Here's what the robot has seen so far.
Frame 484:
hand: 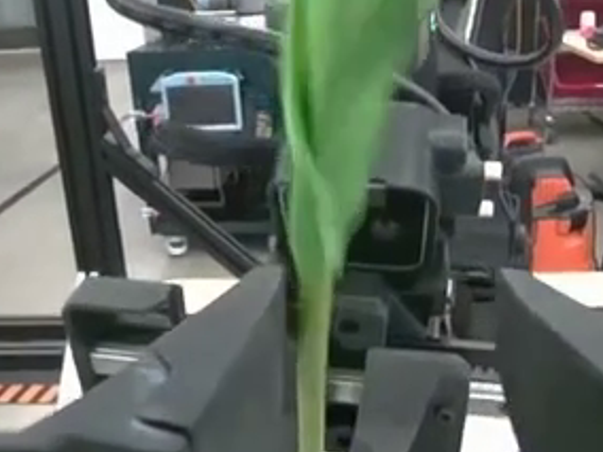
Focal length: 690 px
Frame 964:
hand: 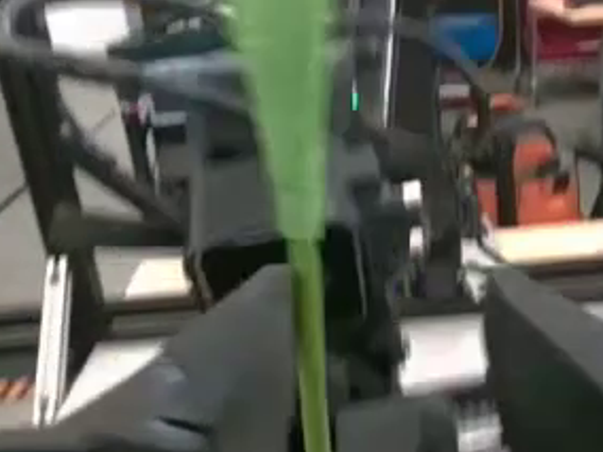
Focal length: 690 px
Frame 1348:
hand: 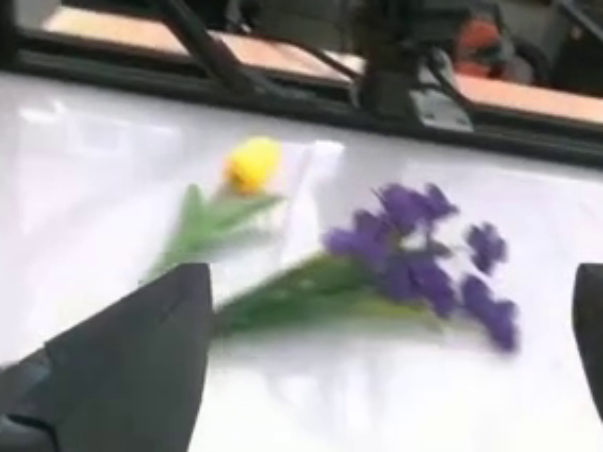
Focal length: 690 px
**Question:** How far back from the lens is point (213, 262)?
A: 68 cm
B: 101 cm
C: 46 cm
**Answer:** C

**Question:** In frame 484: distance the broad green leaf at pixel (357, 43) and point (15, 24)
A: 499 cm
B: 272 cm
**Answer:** A

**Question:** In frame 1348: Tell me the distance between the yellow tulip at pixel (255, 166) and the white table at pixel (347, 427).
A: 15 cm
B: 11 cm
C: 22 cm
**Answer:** C

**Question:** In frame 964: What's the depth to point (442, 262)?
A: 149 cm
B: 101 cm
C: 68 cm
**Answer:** C

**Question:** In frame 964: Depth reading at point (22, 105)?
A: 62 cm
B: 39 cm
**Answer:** A

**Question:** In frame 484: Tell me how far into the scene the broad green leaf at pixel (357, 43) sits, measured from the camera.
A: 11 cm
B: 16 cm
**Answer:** A

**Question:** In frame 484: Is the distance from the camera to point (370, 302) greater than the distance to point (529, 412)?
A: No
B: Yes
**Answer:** B

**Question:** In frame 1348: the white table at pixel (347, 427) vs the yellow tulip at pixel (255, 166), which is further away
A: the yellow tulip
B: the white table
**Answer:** A

